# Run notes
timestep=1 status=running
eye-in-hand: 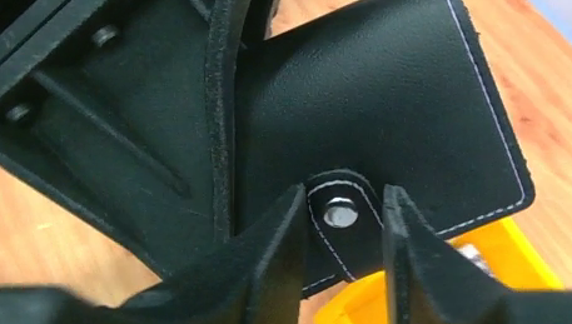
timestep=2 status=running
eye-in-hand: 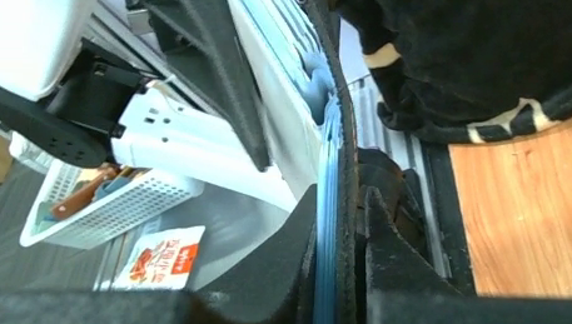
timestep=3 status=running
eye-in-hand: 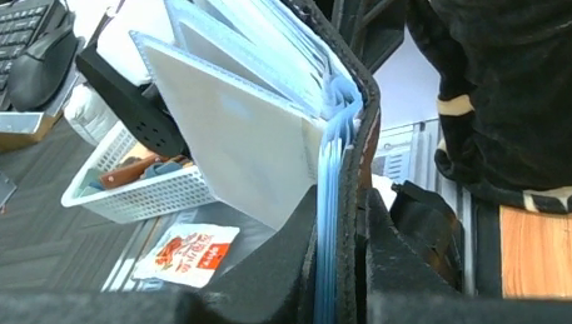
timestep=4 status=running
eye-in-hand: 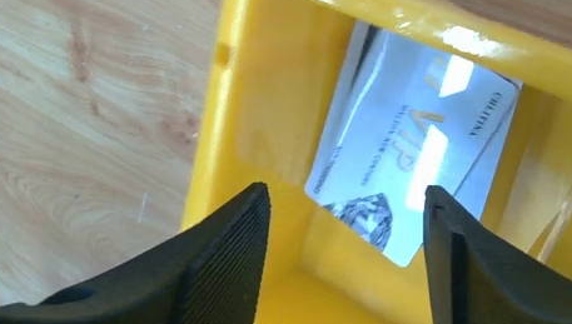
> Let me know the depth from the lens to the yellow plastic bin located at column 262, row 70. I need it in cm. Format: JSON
{"value_cm": 17.3}
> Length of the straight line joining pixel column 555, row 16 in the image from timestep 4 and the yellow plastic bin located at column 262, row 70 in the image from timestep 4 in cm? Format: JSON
{"value_cm": 10.3}
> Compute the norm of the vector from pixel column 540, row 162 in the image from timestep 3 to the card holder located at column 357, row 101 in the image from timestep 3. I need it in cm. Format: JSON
{"value_cm": 50.0}
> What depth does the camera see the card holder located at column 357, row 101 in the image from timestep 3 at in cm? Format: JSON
{"value_cm": 11.5}
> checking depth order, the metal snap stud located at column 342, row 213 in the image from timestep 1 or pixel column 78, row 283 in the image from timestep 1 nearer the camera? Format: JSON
{"value": "metal snap stud located at column 342, row 213 in the image from timestep 1"}
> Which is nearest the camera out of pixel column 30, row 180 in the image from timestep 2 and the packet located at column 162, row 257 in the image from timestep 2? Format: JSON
{"value": "packet located at column 162, row 257 in the image from timestep 2"}
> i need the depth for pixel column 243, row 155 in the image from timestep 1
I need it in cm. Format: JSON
{"value_cm": 14.6}
